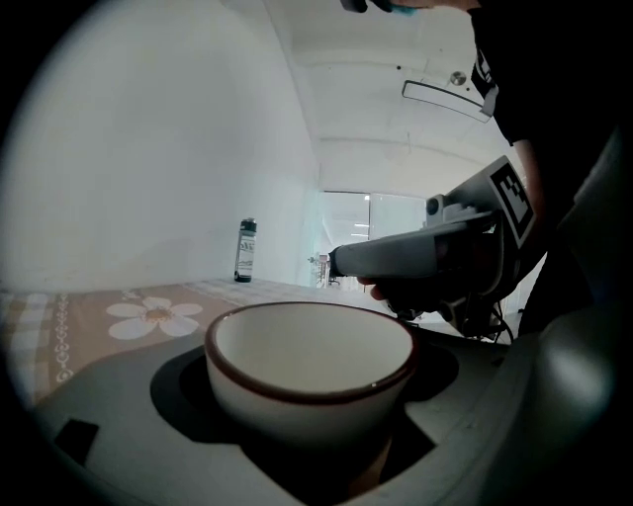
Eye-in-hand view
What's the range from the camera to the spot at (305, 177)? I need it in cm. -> It's about 173.0 cm away.
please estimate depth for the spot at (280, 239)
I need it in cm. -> Looks like 116.5 cm.
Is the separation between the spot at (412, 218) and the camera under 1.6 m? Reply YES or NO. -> NO
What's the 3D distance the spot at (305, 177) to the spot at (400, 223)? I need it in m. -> I'd say 2.071 m.
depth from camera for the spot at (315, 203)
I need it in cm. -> The depth is 231.9 cm.
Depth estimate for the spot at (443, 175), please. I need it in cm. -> The depth is 230.6 cm.
